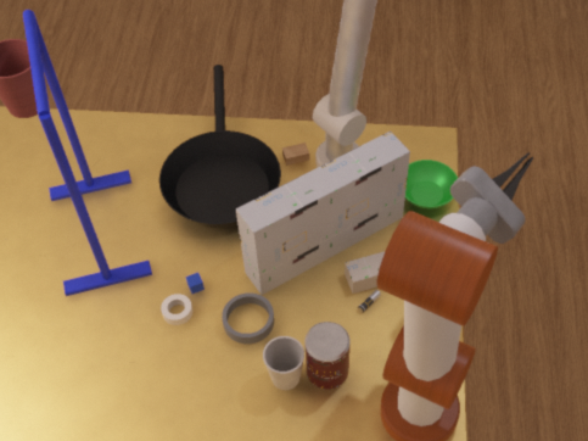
Guess how far the cup near (7, 65) is from the lens. I need it in m. Digits only.
1.41
Let me know the depth of pixel (408, 188). I need it in m. Digits only.
1.69
What depth does the camera see the can near (328, 355) at? I need it in m. Digits only.
1.36
Find the depth of the bowl near (429, 183). I need it in m. Digits only.
1.70
